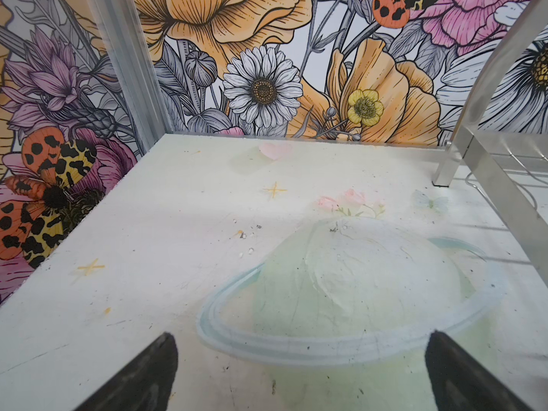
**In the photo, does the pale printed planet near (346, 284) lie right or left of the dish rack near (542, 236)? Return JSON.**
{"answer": "left"}

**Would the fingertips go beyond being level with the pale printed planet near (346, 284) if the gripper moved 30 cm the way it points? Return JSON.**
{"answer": true}

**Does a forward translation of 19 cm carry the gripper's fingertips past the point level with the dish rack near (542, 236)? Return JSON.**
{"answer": true}

